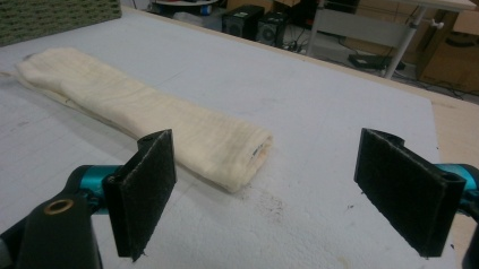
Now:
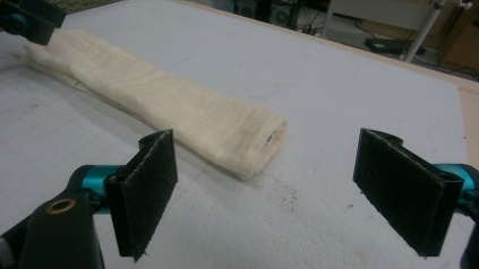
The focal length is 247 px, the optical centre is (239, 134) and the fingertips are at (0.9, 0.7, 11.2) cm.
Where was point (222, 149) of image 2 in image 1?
[211, 163]
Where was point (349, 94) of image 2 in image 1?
[331, 109]
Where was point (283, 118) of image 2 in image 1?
[269, 132]
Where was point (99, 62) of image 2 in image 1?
[89, 80]
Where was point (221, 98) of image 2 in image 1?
[209, 114]
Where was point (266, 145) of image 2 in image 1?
[252, 158]
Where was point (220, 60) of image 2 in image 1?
[208, 77]
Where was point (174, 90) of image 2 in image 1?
[164, 107]
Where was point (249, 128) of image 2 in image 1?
[236, 142]
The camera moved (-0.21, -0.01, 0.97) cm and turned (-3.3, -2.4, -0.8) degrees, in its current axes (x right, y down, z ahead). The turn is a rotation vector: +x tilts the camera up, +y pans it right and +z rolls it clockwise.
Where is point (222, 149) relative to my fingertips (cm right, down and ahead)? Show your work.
Same point in image 1: (211, 163)
Lens distortion: small
Without the rotation = (211, 163) rotated by (3.3, 2.4, 0.8) degrees = (221, 148)
Parallax in x = 221 - 222 = -1 px, too small to triangulate
Depth by eye: about 19.0 cm
Right of the camera = (x - centre x) * depth / focal length = (222 - 239) * 19.0 / 247 = -1.3 cm
Down from the camera = (y - centre y) * depth / focal length = (149 - 134) * 19.0 / 247 = 1.2 cm
From the fingertips = (right, down, depth) - fingertips = (-1.3, 1.2, 19.0) - (0.9, 0.7, 11.2) = (-2.2, 0.5, 7.8) cm
Between the fingers? no
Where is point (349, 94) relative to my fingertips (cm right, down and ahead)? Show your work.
Same point in image 1: (331, 109)
Lens distortion: small
Without the rotation = (331, 109) rotated by (3.3, 2.4, 0.8) degrees = (344, 95)
Parallax in x = 344 - 349 = -5 px, too small to triangulate
Depth by eye: about 29.5 cm
Right of the camera = (x - centre x) * depth / focal length = (349 - 239) * 29.5 / 247 = 13.1 cm
Down from the camera = (y - centre y) * depth / focal length = (94 - 134) * 29.5 / 247 = -4.8 cm
From the fingertips = (right, down, depth) - fingertips = (13.1, -4.8, 29.5) - (0.9, 0.7, 11.2) = (12.2, -5.5, 18.3) cm
Between the fingers? no
